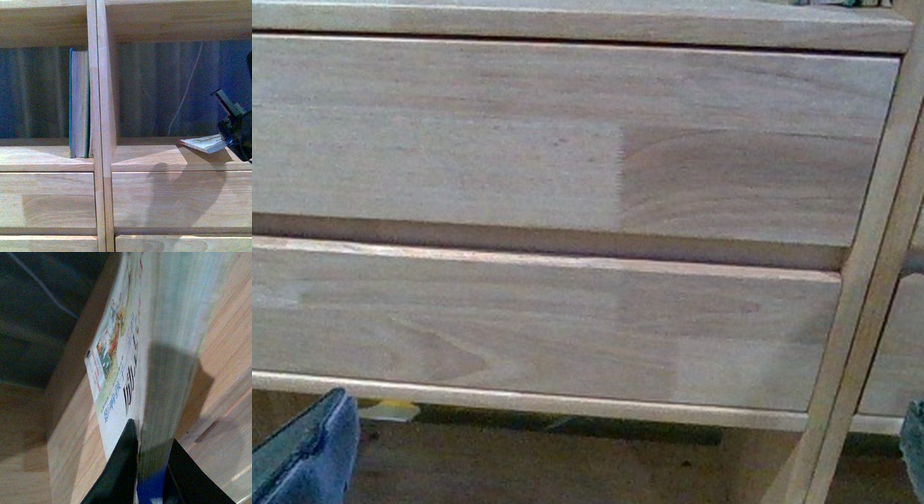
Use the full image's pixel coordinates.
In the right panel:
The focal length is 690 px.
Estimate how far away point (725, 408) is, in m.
0.56
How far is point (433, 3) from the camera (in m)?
0.43
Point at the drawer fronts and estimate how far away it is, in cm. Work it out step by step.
Pixel: (466, 138)
Edge pixels: (465, 221), (474, 41)
Span in the image = √((474 - 465)² + (221 - 41)²) = 180 px
True span ≈ 12.5 cm
Distance from the camera = focal length · true span / span in the image = 690 · 12.5 / 180 = 47.9 cm
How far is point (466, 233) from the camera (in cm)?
50.5
